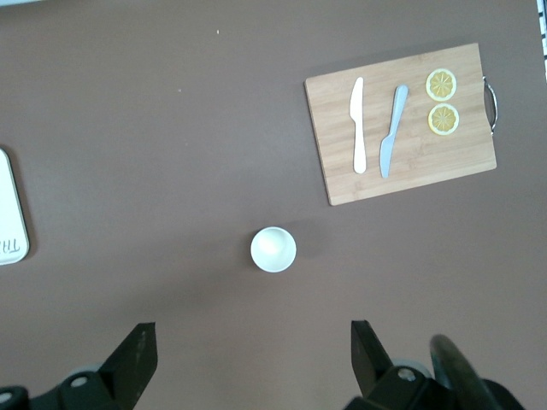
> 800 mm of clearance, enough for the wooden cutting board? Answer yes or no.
yes
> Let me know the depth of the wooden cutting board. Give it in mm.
approx. 625 mm
